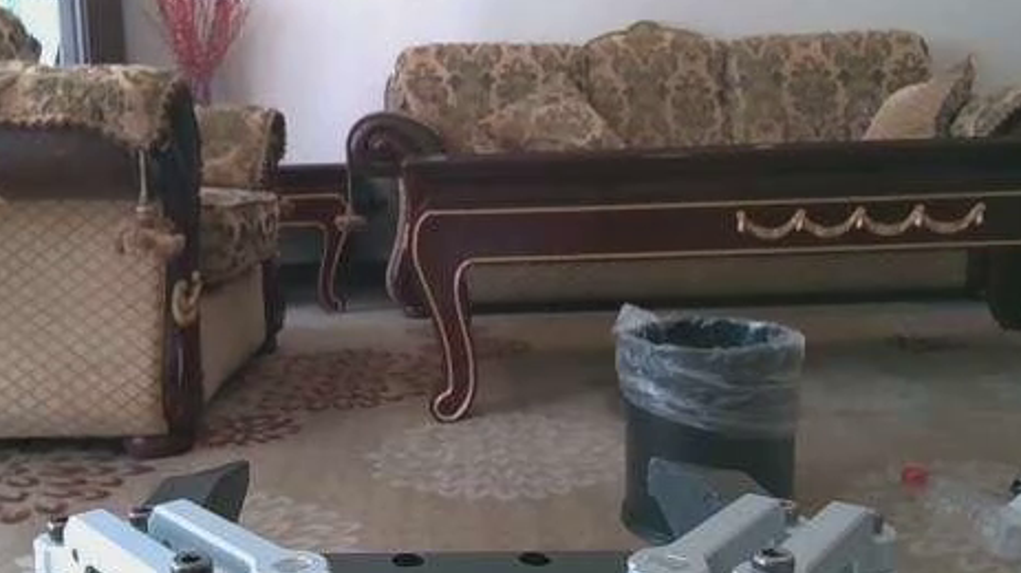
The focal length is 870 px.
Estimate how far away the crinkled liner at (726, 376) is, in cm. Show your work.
True span ≈ 22.2 cm
Edge pixels: (616, 362), (800, 386)
Apparent span = sqrt((800 - 616)^2 + (386 - 362)^2) = 186 px
Depth = focal length * true span / apparent span = 870 * 22.2 / 186 = 103.8 cm
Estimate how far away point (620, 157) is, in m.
1.499
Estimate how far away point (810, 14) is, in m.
3.535
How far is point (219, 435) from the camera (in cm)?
163.2
